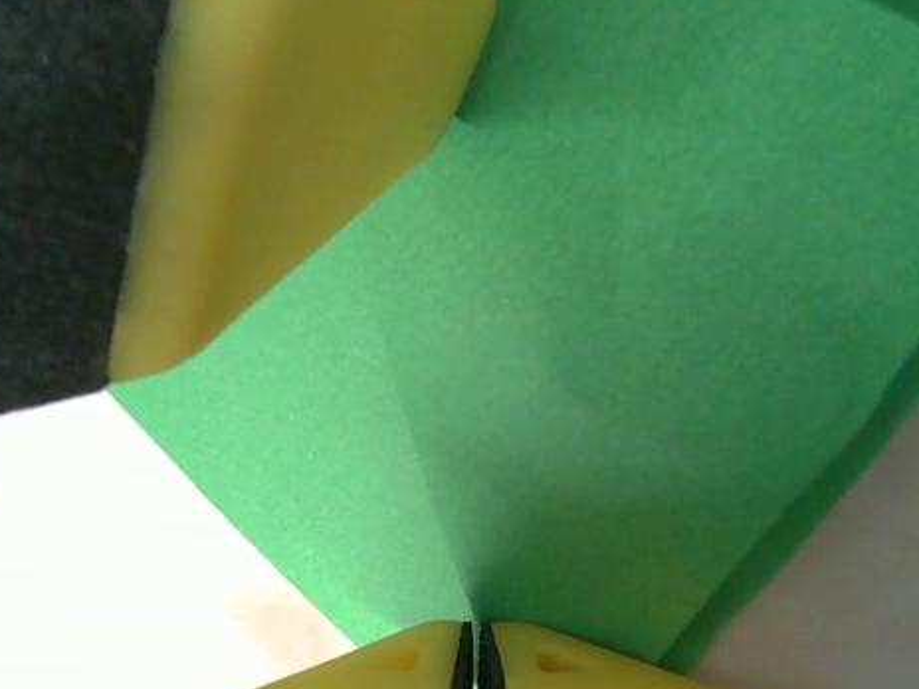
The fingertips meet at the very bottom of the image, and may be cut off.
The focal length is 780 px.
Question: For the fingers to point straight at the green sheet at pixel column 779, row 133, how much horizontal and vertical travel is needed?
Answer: Right 2.3 cm, up 6.2 cm.

